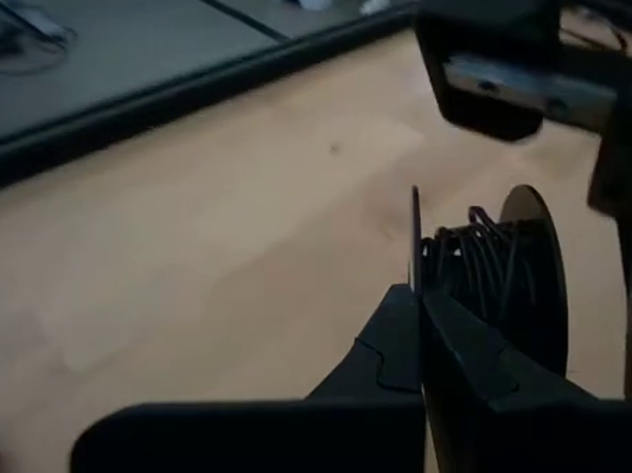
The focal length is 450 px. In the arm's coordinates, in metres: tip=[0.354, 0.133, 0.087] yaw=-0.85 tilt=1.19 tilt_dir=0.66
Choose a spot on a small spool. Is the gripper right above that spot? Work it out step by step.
Small spool: pixel (489, 273)
Going straight down, the gripper lands at: (369, 450)
Gap right in the picture ~ 0.021 m
Gap up in the picture ~ 0.016 m
Picture right, in the arm's axes = (cos(yaw), sin(yaw)) = (cos(-0.85), sin(-0.85)) = (0.660, -0.751)
Picture up, in the arm's axes = (-sin(yaw), cos(yaw)) = (0.751, 0.660)
Move = gap right * picture right + gap up * picture up = 0.021 * (0.660, -0.751) + 0.016 * (0.751, 0.660) = (0.026, -0.005) m
New position = tip + move = (0.354, 0.133) + (0.026, -0.005) = (0.380, 0.128) m
Length of the move = sqrt(0.026**2 + (-0.005)**2) = 0.026 m
Lined up (within 0.02 m)? 0.026 >= 0.02, so no
